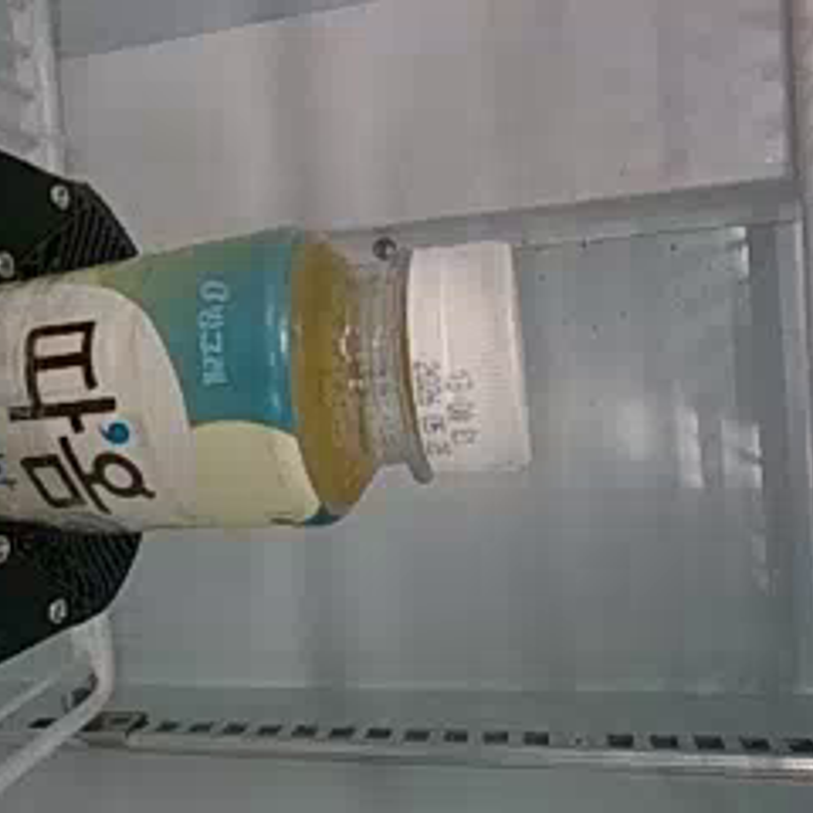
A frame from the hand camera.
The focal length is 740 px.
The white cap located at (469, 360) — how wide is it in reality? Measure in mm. about 16mm
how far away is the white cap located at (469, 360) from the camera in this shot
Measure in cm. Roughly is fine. about 11cm
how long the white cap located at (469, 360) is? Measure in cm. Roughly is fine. about 4cm
